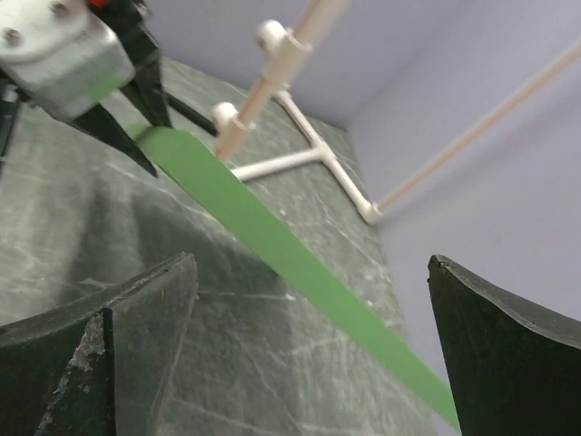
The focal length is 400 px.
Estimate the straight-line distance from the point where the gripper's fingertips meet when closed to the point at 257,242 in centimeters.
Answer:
5.0

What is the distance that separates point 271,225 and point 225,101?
2.372ft

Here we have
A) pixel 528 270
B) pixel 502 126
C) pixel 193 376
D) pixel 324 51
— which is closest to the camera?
pixel 193 376

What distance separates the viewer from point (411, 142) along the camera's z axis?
89.2 cm

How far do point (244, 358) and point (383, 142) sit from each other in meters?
0.632

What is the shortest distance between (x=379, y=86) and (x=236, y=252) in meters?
0.610

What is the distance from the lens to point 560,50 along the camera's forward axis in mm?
639

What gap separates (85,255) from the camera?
21.10 inches

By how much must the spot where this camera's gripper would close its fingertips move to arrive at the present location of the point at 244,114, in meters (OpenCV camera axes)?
(-0.068, -0.157, 0.387)

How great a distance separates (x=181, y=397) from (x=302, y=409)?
0.601 feet

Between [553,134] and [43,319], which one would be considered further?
[553,134]

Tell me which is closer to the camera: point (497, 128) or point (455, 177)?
point (497, 128)

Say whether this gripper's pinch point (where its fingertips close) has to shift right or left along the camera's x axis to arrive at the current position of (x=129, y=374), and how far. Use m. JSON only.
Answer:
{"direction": "left", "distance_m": 0.050}

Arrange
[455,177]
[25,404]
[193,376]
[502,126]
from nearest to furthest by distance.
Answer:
[25,404] → [193,376] → [502,126] → [455,177]

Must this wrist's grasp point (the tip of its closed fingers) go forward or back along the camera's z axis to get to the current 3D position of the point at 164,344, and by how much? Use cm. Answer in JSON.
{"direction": "back", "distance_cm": 2.1}

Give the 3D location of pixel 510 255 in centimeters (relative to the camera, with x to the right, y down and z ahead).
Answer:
(38.4, 6.6, 65.3)

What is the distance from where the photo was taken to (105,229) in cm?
57.0

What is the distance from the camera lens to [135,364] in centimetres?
11.0

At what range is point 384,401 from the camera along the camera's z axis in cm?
67.4

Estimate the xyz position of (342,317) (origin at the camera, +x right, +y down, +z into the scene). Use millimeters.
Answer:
(30, 57, 223)

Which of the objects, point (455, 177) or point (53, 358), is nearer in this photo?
point (53, 358)

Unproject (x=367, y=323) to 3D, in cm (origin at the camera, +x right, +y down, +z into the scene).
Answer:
(4.6, 6.3, 23.0)

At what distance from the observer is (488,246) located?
0.691 metres

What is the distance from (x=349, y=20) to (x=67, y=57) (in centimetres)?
78.8

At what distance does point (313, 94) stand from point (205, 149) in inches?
34.57

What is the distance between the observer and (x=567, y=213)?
58.7 cm

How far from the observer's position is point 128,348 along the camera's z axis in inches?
4.18
